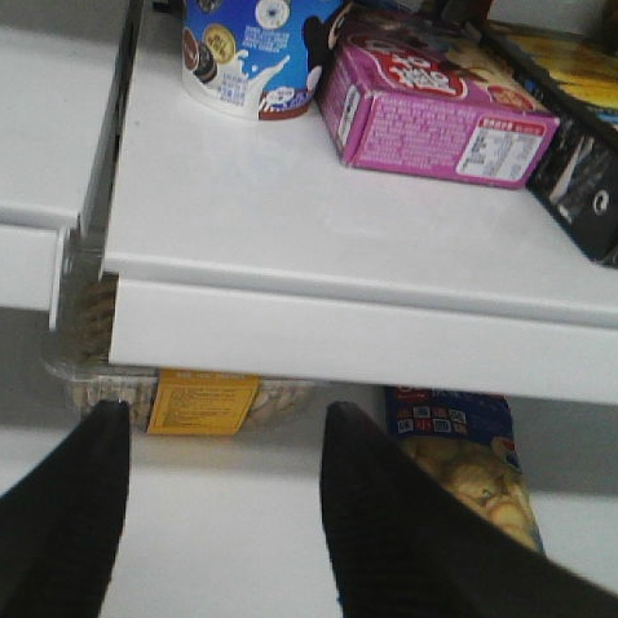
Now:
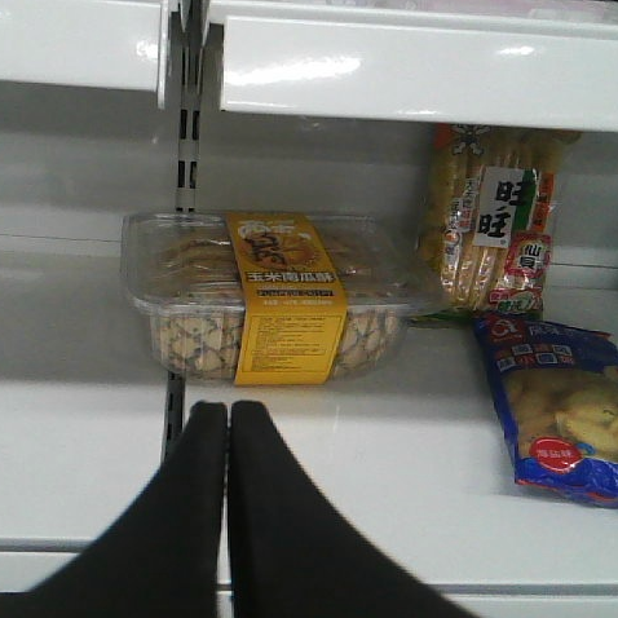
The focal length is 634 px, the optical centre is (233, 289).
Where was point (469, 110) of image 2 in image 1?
[350, 369]
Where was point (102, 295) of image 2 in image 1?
[24, 315]
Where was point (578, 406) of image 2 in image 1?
[461, 480]
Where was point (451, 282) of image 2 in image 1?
hidden
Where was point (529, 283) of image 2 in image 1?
hidden
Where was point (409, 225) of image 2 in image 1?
hidden
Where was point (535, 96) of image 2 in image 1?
[413, 360]
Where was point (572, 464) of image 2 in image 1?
hidden
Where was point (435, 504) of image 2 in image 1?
[318, 574]
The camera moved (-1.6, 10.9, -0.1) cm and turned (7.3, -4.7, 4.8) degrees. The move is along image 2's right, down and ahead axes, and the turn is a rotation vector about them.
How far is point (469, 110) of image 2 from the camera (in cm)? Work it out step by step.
Match in image 1: (350, 369)
Lens distortion: small
With the camera's turn undone = (350, 369) rotated by (-7.3, 4.7, -4.8) degrees = (418, 442)
Shift in y = 442 - 110 = 332 px
Pixels from centre = 442 - 289 = 153 px
Depth = (focal length * move down - pixels from centre * move ahead) / shift = (634 * 10.9 - 153 * (-0.1)) / 332 = (6910.6 - (-15.3)) / 332 = 6925.9 / 332 = 20.9 cm
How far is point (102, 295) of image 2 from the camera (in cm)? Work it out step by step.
Match in image 1: (24, 315)
Lens distortion: small
With the camera's turn undone = (24, 315) rotated by (-7.3, 4.7, -4.8) degrees = (84, 410)
Shift in y = 410 - 295 = 115 px
Pixels from centre = 410 - 289 = 121 px
Depth = (focal length * move down - pixels from centre * move ahead) / shift = (634 * 10.9 - 121 * (-0.1)) / 115 = (6910.6 - (-12.1)) / 115 = 6922.7 / 115 = 60.2 cm
